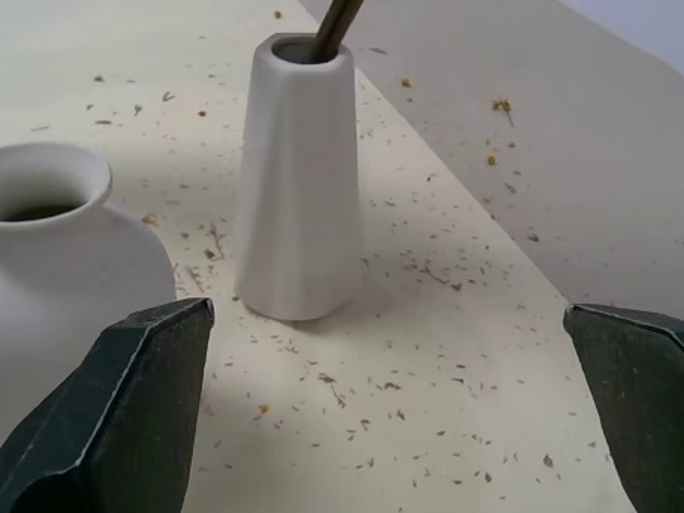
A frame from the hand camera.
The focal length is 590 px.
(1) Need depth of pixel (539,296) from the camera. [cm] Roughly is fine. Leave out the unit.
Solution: 38
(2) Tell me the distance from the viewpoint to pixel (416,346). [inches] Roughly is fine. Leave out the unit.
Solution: 13
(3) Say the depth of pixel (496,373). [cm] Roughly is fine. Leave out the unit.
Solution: 32
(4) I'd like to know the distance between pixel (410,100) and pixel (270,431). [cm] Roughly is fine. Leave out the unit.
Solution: 38
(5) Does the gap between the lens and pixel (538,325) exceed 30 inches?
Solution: no
